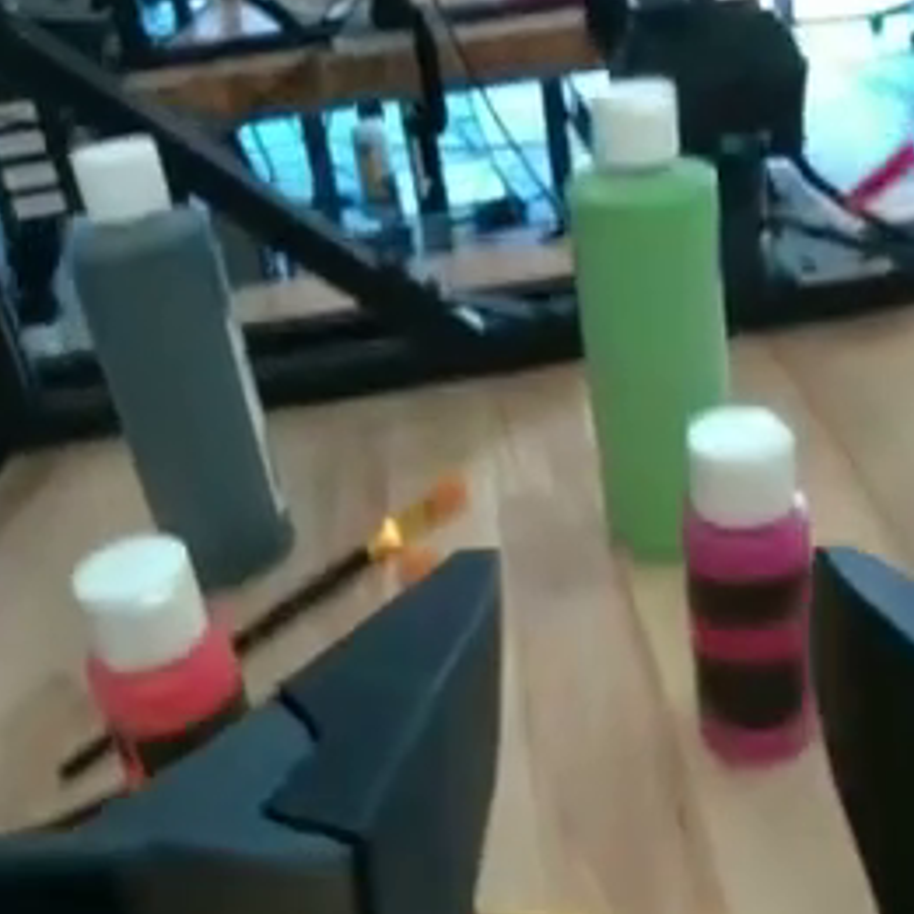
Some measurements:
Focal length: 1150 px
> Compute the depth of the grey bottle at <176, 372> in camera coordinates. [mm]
387mm
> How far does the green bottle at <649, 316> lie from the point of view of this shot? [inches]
15in
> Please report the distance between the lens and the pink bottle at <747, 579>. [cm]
29cm
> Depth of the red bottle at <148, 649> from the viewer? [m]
0.27m
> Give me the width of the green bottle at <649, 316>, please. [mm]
49mm
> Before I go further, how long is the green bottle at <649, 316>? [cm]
16cm
